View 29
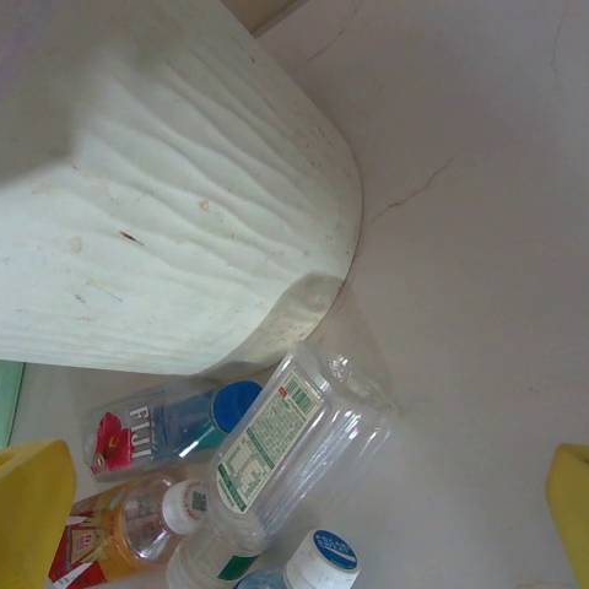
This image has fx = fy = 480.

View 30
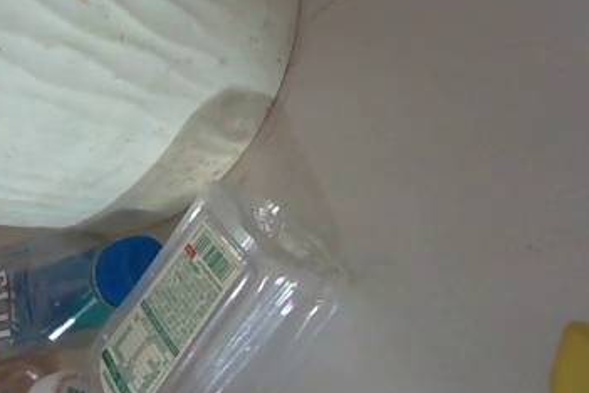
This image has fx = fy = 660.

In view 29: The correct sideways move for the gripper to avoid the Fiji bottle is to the right.
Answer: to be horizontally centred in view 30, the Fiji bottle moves right.
